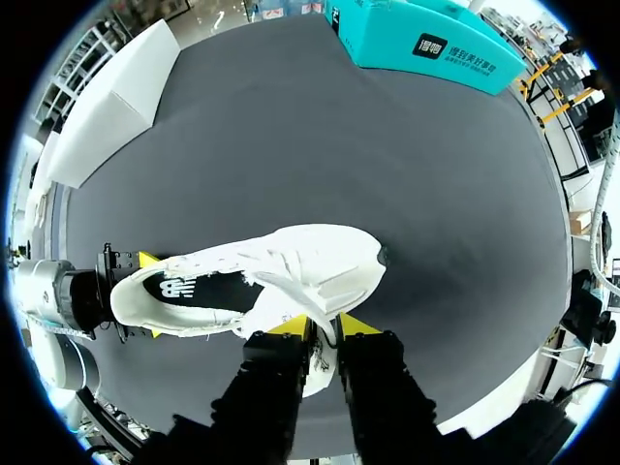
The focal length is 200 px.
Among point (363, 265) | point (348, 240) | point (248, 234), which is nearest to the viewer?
point (363, 265)

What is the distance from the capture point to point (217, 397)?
211mm

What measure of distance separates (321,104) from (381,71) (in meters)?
0.148

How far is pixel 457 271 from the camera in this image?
0.793 feet

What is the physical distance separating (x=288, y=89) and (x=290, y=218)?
0.206 metres

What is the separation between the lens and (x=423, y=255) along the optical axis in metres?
0.241

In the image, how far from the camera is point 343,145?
0.806ft

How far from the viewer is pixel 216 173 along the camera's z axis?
0.771 ft

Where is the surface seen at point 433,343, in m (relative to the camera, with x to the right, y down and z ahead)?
(0.155, 0.150, 0.233)

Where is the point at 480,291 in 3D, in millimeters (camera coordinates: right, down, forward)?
(244, 83, 242)

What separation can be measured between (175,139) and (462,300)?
1.674 feet

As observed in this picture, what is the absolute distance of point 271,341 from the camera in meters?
0.084

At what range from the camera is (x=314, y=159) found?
242 mm

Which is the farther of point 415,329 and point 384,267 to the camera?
point 415,329

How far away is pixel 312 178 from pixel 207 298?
18.7 cm

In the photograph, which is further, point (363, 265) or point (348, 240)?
point (348, 240)

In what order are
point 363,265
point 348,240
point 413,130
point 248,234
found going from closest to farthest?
point 363,265
point 348,240
point 248,234
point 413,130

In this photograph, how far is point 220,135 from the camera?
0.239 metres

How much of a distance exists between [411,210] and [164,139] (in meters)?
0.406

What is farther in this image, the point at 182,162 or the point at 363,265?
the point at 182,162

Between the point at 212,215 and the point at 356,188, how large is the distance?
0.609 ft

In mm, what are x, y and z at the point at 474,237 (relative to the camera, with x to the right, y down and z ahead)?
(225, -1, 247)

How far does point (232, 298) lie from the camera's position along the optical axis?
0.195 m
